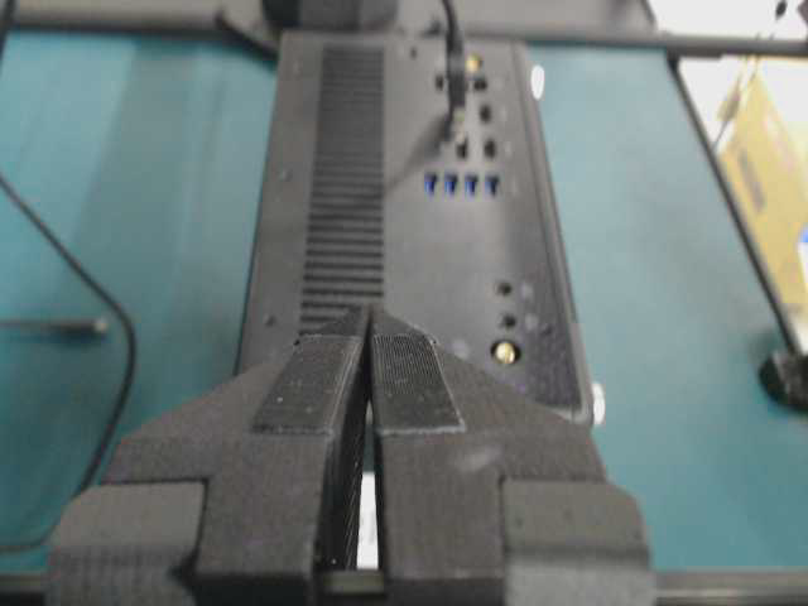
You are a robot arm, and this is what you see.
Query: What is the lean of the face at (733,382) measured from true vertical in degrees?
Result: 90
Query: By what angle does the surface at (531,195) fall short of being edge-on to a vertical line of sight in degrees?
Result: 86
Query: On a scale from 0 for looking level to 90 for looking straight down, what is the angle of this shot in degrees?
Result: 49
